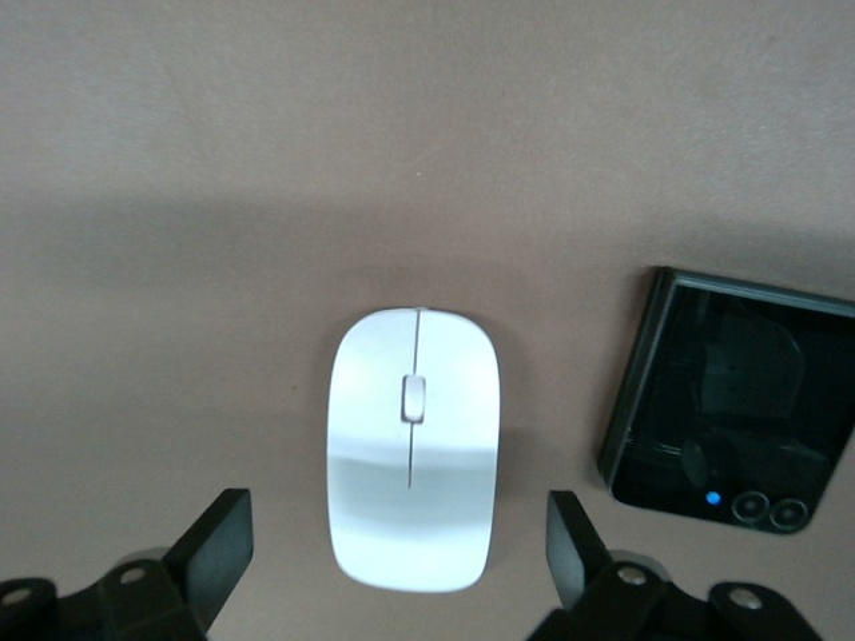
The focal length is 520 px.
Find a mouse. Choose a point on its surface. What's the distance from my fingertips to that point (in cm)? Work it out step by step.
Where the fingertips would meet: at (399, 521), depth: about 16.4 cm
Mouse: at (414, 413), depth: about 16.0 cm
Forward = object depth - fingertip depth = 16.0 - 16.4 = -0.4 cm
Right of the fingertips: about 0.5 cm
Down from the fingertips: about -3.5 cm
Distance = sqrt(forward^2 + right^2 + down^2) = sqrt((-0.4)^2 + 0.5^2 + (-3.5)^2) = 3.6 cm
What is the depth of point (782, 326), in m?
0.160
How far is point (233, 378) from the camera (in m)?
0.189
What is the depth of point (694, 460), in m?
0.173
